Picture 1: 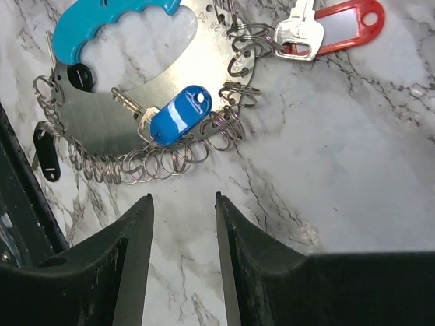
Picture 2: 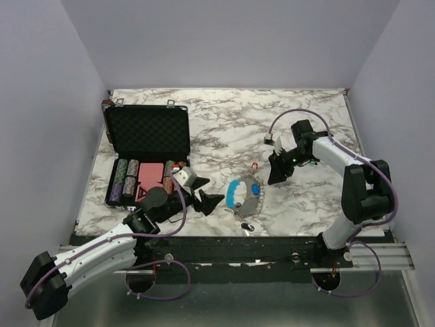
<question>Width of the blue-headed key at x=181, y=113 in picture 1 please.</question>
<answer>23 mm.</answer>
